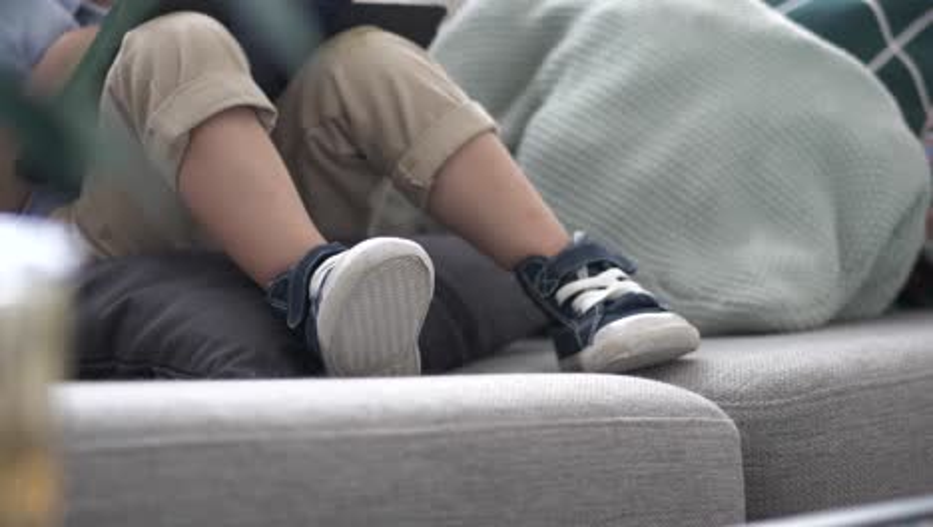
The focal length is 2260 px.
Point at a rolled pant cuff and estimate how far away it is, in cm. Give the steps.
Location: (439, 148)
Edge pixels: (401, 188), (481, 106)
Size in pixels = √((481 − 401)² + (188 − 106)²) = 115 px
Physical size ≈ 8.1 cm
Depth = focal length × physical size / size in pixels = 2260 × 8.1 / 115 = 159.2 cm
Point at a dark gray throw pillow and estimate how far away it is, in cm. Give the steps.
Location: (244, 326)
Edge pixels: (80, 326), (535, 310)
Size in pixels = √((535 − 80)² + (326 − 310)²) = 455 px
Physical size ≈ 30.3 cm
Depth = focal length × physical size / size in pixels = 2260 × 30.3 / 455 = 150.5 cm
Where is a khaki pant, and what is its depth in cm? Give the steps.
Location: (311, 128)
Edge pixels: (108, 148), (483, 112)
Size in pixels = √((483 − 108)² + (148 − 112)²) = 377 px
Physical size ≈ 26.8 cm
Depth = focal length × physical size / size in pixels = 2260 × 26.8 / 377 = 160.7 cm
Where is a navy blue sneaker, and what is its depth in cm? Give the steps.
Location: (603, 312)
Edge pixels: (523, 262), (678, 356)
Size in pixels = √((678 − 523)² + (356 − 262)²) = 181 px
Physical size ≈ 12.3 cm
Depth = focal length × physical size / size in pixels = 2260 × 12.3 / 181 = 153.6 cm
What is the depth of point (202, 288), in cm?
150.8
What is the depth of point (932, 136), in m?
2.006
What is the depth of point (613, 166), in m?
1.823
